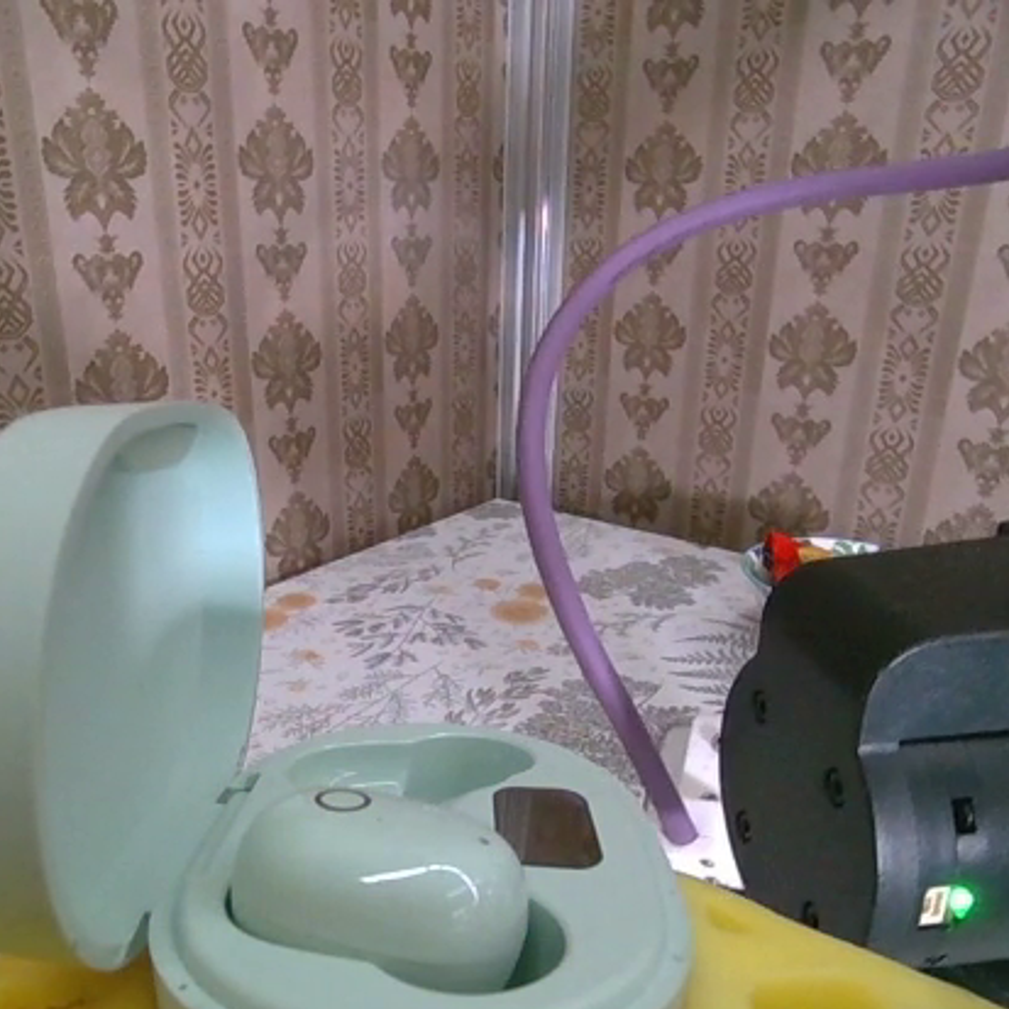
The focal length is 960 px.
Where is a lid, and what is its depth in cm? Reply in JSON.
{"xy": [86, 658], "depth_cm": 7.5}
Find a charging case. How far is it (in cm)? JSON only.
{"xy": [86, 800], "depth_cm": 7.1}
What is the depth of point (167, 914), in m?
0.067
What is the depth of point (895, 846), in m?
0.143
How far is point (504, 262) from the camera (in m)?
0.871
